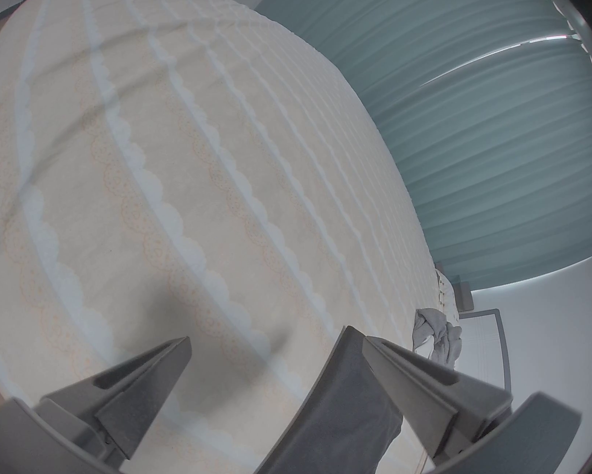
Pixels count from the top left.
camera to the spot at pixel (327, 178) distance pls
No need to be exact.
291 mm
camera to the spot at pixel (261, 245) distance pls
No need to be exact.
164 mm
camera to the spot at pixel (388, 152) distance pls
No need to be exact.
998 mm
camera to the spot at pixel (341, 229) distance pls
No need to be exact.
275 mm
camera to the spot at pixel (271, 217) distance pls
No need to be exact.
182 mm
